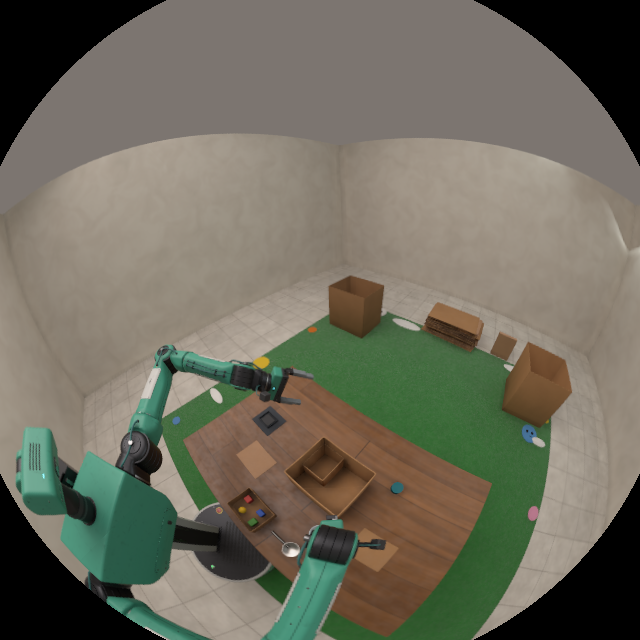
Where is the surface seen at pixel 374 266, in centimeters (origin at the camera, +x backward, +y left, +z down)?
(-455.3, -121.2, -119.0)

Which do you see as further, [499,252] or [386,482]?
[499,252]

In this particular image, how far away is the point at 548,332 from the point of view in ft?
7.35

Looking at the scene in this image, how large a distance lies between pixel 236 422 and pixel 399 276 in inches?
163.70

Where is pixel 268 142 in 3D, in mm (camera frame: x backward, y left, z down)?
(-2577, 841, -2899)

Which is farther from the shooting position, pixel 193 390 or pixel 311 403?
pixel 193 390

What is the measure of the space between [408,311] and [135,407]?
4.04 meters

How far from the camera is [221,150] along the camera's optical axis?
2153 millimetres

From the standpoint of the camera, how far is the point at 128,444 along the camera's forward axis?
0.34m

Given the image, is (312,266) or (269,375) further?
(312,266)

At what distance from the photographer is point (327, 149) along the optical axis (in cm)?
343.5

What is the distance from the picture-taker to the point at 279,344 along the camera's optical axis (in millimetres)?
2671

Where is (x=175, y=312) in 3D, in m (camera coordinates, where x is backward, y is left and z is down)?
(-2.638, 2.115, -0.110)

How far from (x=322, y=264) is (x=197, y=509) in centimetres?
464.9

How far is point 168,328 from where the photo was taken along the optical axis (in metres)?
2.62

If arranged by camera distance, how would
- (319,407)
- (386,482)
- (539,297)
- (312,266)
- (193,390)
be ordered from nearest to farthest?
1. (386,482)
2. (319,407)
3. (193,390)
4. (539,297)
5. (312,266)

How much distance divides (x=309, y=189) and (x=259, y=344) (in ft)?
9.92

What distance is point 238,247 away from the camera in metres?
3.06

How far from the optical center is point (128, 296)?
2.01 m

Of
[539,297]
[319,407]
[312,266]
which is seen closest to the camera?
[319,407]

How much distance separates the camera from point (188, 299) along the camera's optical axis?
2739 millimetres

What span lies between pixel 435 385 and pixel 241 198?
3.58m

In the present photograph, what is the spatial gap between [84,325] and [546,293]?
271.92 inches
